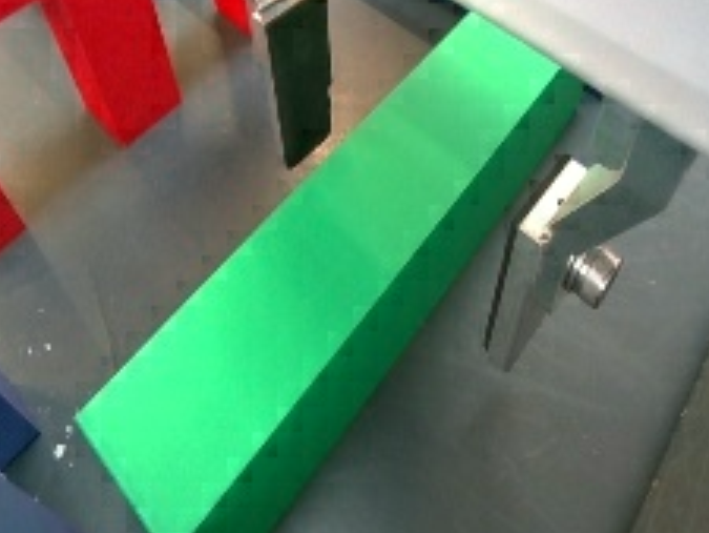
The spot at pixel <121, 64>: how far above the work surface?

It's 24 mm up.

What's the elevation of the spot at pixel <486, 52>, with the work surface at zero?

It's 37 mm up.

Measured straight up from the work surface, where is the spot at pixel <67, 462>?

It's 0 mm up.

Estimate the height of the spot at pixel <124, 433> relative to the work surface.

It's 35 mm up.

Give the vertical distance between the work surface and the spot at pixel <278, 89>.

It's 39 mm up.

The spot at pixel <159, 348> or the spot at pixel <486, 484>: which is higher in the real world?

It's the spot at pixel <159, 348>.

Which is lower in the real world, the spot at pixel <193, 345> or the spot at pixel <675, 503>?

The spot at pixel <675, 503> is lower.

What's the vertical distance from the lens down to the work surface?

It's 140 mm up.

